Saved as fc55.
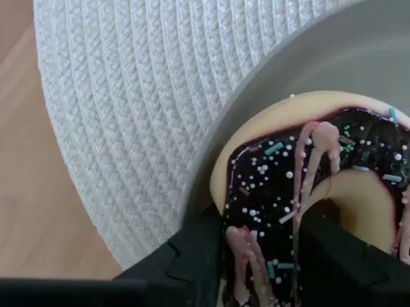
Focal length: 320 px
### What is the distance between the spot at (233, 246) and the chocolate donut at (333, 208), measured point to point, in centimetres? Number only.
3.9

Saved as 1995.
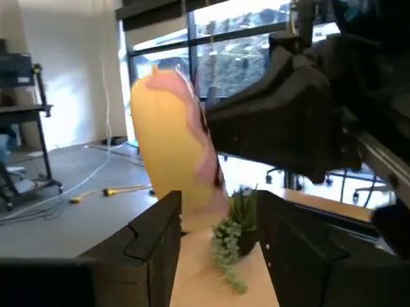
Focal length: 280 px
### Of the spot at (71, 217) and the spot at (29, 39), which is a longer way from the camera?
spot at (29, 39)

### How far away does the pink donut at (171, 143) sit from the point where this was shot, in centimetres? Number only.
11.7

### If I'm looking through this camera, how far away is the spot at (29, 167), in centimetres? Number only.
336.4

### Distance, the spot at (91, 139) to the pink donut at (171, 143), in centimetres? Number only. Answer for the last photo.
522.6

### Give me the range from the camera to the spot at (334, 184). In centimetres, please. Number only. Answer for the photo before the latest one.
8.9

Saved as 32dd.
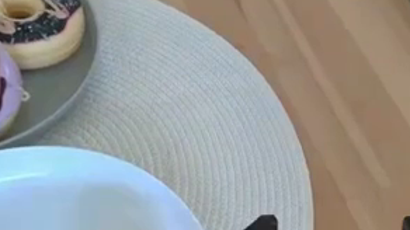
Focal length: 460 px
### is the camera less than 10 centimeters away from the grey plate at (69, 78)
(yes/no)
No

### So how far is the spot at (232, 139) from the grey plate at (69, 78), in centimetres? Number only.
11.8

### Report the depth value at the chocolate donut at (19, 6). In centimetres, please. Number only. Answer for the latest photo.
35.2

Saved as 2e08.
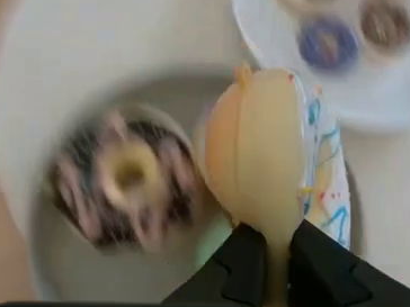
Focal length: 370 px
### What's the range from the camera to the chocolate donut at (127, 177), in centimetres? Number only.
20.0

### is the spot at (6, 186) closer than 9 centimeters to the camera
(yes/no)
No

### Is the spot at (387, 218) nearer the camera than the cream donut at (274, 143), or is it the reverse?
cream donut at (274, 143)

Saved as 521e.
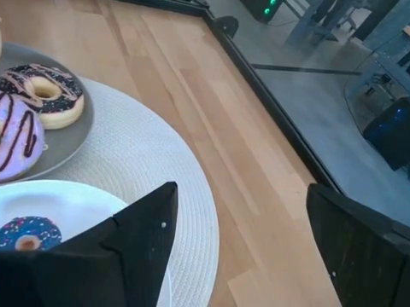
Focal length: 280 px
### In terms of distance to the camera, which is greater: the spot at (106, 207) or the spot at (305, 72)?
spot at (305, 72)

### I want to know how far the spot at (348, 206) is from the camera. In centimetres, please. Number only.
8.1

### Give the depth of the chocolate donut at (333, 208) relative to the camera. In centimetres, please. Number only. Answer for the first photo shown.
10.1

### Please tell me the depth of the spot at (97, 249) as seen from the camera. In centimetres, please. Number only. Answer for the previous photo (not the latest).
19.4

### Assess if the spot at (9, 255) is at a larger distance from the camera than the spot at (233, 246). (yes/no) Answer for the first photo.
Yes

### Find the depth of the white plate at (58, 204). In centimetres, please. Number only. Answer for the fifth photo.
26.0

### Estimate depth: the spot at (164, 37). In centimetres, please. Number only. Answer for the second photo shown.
453.6

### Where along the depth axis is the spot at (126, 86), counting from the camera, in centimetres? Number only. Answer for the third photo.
35.9

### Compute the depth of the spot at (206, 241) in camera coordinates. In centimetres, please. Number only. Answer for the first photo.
7.7

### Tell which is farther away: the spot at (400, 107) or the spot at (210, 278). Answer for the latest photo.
spot at (400, 107)

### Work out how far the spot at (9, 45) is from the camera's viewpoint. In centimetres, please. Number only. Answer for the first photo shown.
11.2

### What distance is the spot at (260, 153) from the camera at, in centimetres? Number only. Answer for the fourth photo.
8.9

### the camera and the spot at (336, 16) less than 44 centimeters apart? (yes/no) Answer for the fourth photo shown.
Yes

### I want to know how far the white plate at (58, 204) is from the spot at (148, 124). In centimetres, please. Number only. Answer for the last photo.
15.7

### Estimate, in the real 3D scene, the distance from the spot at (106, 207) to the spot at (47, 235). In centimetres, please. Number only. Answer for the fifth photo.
5.4

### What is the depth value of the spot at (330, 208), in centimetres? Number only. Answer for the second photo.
62.2

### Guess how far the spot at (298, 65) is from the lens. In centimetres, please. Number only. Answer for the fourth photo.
25.6

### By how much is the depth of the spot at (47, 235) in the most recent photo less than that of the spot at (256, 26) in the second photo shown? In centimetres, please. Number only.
350.5

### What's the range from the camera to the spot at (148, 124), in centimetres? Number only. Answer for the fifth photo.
37.7

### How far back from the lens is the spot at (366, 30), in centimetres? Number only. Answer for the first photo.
11.4

